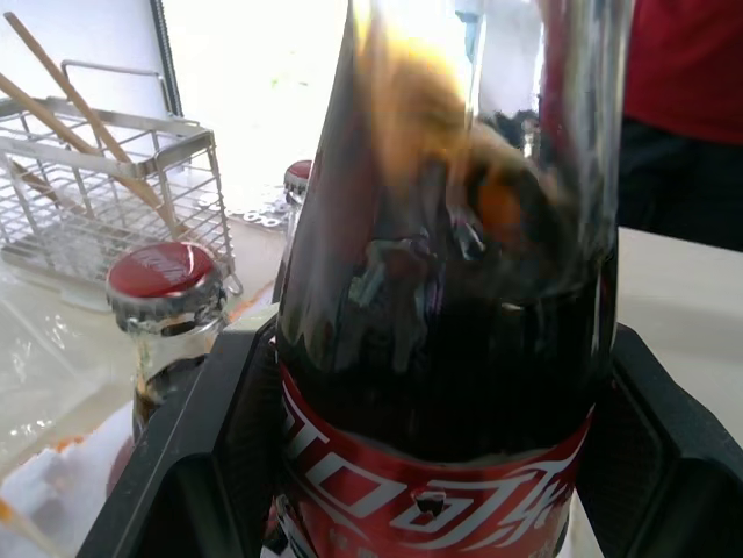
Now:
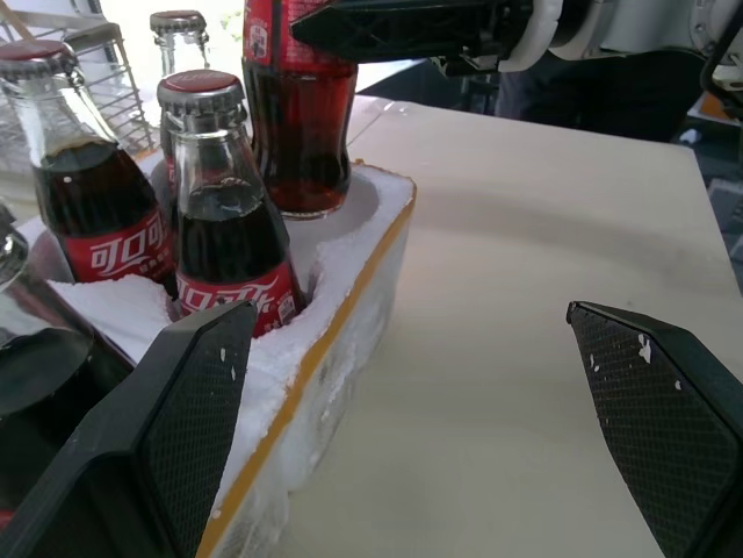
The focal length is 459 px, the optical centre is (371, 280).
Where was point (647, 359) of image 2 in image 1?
on the gripper
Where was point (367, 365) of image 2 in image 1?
out of view
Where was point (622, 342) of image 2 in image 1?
on the gripper
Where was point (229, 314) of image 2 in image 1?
on the gripper
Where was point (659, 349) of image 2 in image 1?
on the gripper
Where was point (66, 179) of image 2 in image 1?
hidden
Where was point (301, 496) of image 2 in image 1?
out of view
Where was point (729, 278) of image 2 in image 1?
out of view
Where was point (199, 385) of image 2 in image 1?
on the gripper
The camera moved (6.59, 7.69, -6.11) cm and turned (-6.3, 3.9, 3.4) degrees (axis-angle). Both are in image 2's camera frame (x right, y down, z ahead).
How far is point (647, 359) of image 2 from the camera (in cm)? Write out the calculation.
Same point in image 1: it moves with the camera, so can't triangulate
Estimated depth: about 7.6 cm
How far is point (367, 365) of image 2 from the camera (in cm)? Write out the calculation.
Same point in image 1: out of view, so can't triangulate
Estimated depth: about 29.7 cm
